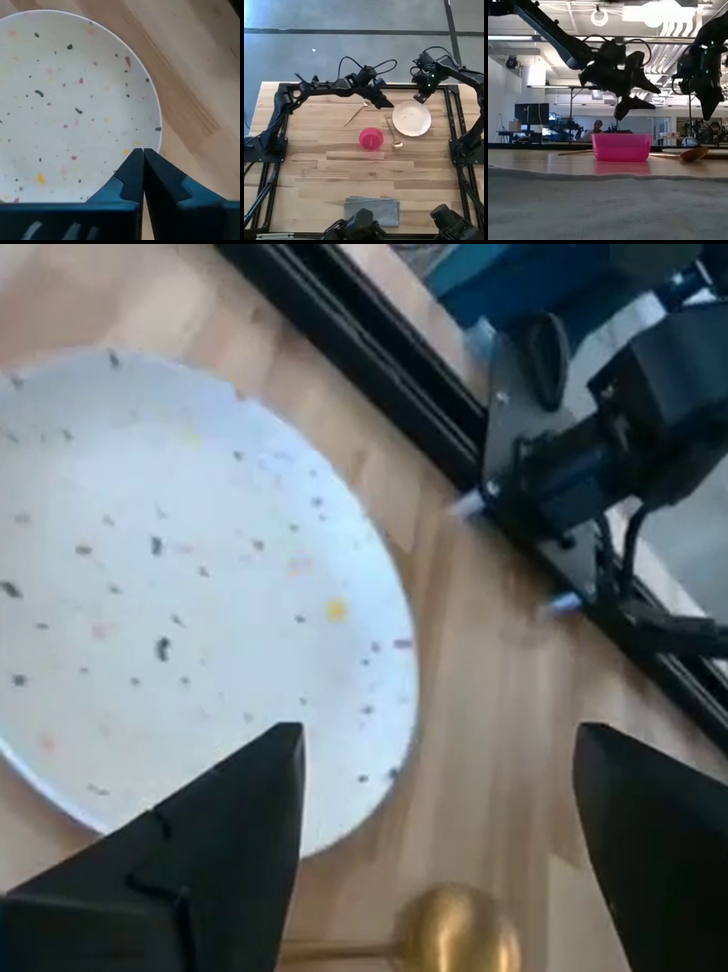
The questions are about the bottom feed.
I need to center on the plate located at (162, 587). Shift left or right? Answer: left
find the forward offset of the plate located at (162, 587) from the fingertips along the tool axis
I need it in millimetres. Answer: 160
